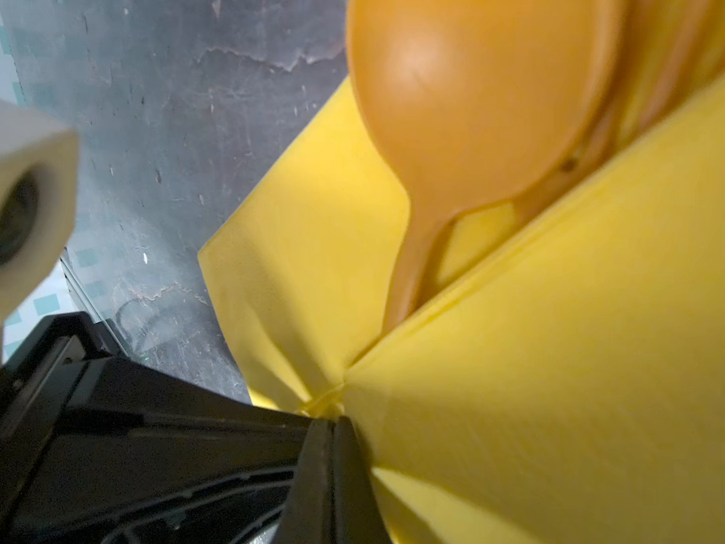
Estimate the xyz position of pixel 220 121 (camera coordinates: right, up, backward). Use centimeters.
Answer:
(-5.1, 5.0, -11.1)

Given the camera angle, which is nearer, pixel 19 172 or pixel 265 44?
pixel 19 172

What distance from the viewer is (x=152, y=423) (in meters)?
0.092

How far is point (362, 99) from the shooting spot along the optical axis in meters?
0.061

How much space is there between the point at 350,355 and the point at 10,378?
4.12 inches

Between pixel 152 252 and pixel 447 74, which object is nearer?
pixel 447 74

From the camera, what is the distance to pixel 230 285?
13.6 centimetres

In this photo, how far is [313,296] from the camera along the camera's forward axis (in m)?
0.102

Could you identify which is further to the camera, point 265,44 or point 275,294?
point 275,294

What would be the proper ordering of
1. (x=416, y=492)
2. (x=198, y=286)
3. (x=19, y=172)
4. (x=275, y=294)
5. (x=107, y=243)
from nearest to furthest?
(x=19, y=172)
(x=416, y=492)
(x=275, y=294)
(x=198, y=286)
(x=107, y=243)

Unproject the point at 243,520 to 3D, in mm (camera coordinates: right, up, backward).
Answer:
(-39, -74, -108)

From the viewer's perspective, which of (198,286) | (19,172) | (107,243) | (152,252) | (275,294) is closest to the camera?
(19,172)

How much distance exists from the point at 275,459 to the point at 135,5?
173mm

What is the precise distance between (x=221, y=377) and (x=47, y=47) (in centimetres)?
27.9

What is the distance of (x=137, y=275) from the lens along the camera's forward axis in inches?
9.15

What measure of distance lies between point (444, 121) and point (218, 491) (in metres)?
0.102

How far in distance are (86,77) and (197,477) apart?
9.31 inches

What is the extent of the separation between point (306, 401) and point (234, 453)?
0.109 ft

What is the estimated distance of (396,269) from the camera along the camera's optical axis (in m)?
0.073

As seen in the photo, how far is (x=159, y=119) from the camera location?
14.0cm

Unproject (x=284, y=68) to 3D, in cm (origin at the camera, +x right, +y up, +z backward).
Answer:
(-2.1, 5.2, -8.5)

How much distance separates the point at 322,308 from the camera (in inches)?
3.94

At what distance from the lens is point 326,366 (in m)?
0.106
